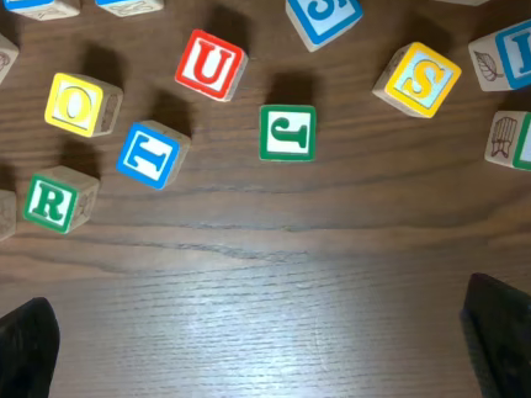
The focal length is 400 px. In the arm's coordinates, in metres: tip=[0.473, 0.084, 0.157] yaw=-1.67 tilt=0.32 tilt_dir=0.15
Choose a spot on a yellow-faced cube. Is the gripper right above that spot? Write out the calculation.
Yellow-faced cube: at (419, 77)
Where the gripper would land: (268, 198)
Gap right in the picture ≈ 0.078 m
Gap up in the picture ≈ 0.071 m
Picture right, in the arm's axes = (cos(yaw), sin(yaw)) = (cos(-1.67), sin(-1.67)) = (-0.099, -0.995)
Picture up, in the arm's axes = (-sin(yaw), cos(yaw)) = (0.995, -0.099)
Move = gap right × picture right + gap up × picture up = 0.078 × (-0.099, -0.995) + 0.071 × (0.995, -0.099) = (0.063, -0.085) m
Target = tip + move = (0.473, 0.084) + (0.063, -0.085) = (0.536, -0.001) m
Length of the move = √(0.063² + (-0.085)²) = 0.106 m
Lined up (within 0.02 m)? 0.106 ≥ 0.02, so no
